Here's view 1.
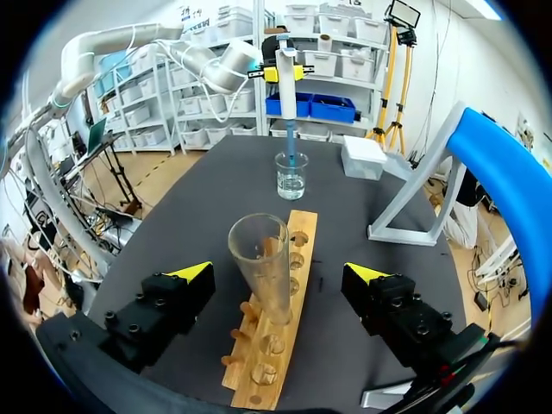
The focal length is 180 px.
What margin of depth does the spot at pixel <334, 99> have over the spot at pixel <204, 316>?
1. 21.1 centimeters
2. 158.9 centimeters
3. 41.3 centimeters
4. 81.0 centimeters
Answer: 2. 158.9 centimeters
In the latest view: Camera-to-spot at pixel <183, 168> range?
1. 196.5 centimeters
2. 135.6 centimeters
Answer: 1. 196.5 centimeters
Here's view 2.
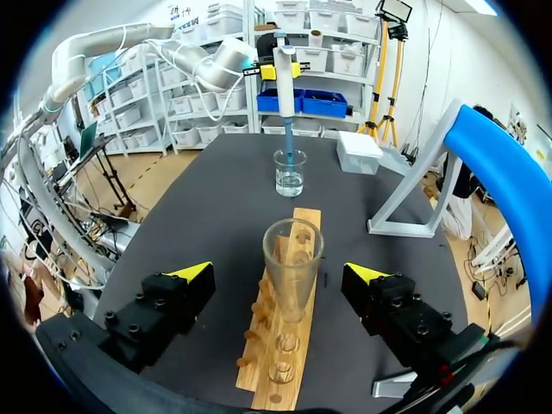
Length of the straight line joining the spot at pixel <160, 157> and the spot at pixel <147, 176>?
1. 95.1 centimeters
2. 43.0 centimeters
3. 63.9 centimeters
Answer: 2. 43.0 centimeters
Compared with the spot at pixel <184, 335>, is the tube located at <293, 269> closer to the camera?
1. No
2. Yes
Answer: 2. Yes
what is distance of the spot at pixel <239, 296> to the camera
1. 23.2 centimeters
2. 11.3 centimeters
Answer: 1. 23.2 centimeters
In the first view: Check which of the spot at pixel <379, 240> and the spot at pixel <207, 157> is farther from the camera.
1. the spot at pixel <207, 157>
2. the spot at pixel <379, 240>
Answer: 1. the spot at pixel <207, 157>
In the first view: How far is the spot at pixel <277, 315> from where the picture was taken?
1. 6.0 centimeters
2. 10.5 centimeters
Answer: 2. 10.5 centimeters
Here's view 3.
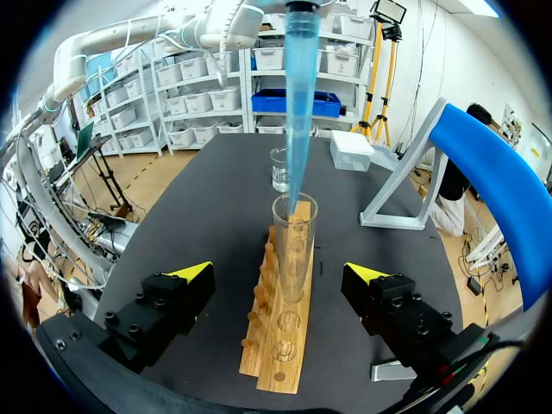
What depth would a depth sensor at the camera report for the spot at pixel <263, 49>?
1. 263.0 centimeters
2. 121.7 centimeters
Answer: 2. 121.7 centimeters
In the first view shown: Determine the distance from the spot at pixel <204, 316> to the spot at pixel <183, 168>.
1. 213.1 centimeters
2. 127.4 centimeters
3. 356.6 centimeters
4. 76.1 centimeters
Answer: 1. 213.1 centimeters
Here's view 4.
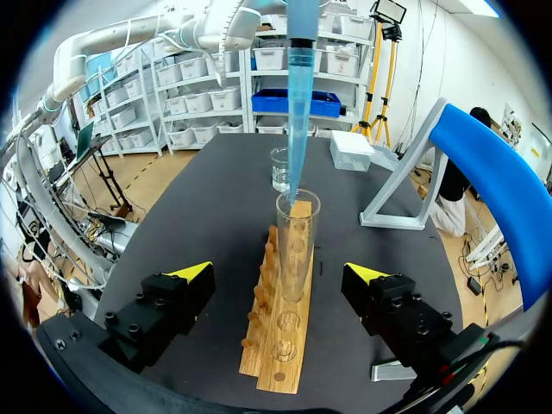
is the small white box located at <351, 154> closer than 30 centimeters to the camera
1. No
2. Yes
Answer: 1. No
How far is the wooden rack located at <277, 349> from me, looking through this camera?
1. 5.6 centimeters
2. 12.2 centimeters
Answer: 2. 12.2 centimeters
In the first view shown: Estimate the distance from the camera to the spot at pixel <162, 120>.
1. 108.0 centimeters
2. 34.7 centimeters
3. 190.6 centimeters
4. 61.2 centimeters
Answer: 3. 190.6 centimeters
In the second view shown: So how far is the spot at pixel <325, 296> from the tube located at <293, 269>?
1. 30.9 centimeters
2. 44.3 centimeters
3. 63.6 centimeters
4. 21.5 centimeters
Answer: 4. 21.5 centimeters
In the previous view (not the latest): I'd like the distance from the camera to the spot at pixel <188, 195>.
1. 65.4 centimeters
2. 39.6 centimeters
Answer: 2. 39.6 centimeters
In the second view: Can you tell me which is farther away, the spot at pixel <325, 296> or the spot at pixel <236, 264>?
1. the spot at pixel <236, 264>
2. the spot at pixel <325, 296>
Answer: 1. the spot at pixel <236, 264>
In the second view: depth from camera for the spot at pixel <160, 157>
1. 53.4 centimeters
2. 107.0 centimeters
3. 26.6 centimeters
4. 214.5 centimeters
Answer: 4. 214.5 centimeters
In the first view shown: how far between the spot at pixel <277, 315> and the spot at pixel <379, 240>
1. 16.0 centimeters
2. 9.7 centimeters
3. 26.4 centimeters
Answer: 3. 26.4 centimeters
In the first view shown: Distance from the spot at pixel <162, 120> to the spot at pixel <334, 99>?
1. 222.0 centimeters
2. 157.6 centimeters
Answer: 1. 222.0 centimeters
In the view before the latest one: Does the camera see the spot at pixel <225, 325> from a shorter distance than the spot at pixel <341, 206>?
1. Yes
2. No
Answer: 1. Yes
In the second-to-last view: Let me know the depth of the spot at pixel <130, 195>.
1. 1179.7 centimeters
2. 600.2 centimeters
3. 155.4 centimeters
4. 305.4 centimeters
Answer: 3. 155.4 centimeters
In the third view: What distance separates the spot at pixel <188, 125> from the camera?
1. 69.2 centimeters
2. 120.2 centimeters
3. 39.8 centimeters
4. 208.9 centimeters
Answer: 4. 208.9 centimeters
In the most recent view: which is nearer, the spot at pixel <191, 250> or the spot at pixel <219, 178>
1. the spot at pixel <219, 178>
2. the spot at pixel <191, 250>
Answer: 2. the spot at pixel <191, 250>
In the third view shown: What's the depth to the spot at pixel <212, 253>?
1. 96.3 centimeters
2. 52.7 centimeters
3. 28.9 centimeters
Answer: 3. 28.9 centimeters
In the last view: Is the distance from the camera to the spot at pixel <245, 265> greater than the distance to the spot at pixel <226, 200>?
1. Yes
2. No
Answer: 2. No
